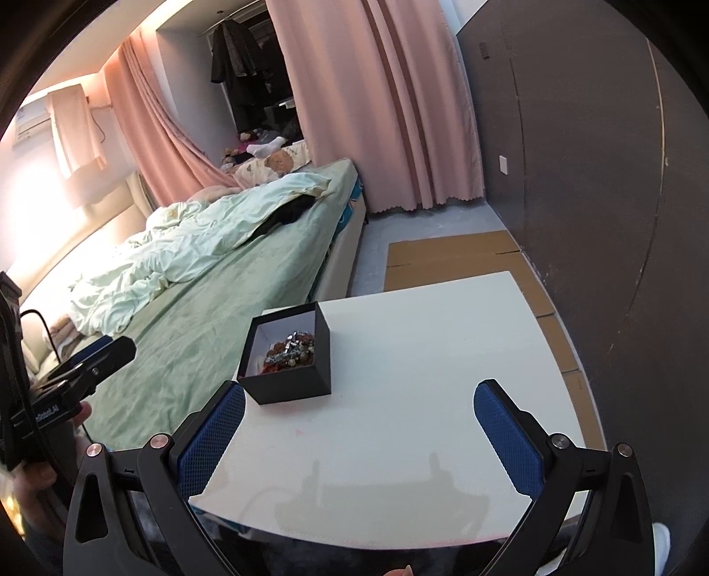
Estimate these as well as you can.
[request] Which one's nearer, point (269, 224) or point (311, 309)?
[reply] point (311, 309)
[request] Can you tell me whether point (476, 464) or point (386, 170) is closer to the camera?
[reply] point (476, 464)
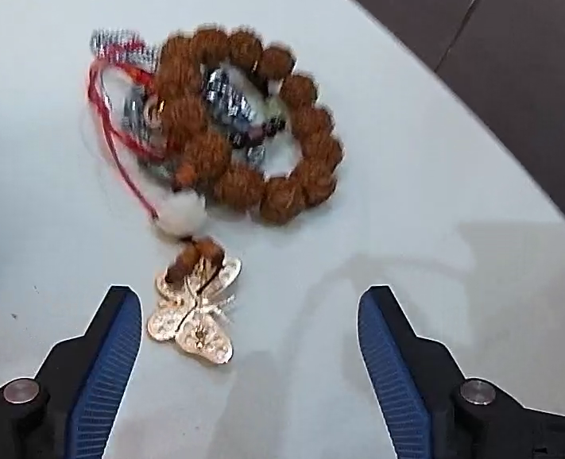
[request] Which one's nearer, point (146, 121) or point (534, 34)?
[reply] point (146, 121)
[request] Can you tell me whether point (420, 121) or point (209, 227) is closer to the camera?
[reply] point (209, 227)
